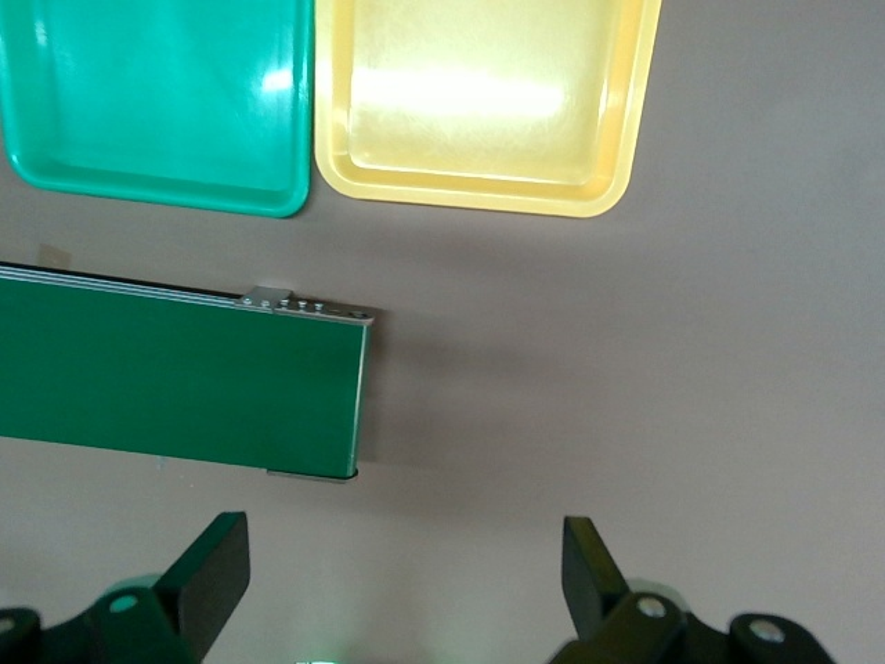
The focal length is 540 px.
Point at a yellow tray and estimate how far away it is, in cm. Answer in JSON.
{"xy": [492, 104], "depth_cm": 45.6}
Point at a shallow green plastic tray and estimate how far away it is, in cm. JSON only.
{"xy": [173, 103], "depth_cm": 45.5}
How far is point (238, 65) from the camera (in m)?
0.446
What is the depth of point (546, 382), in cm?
53.8
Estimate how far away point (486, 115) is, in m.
0.459
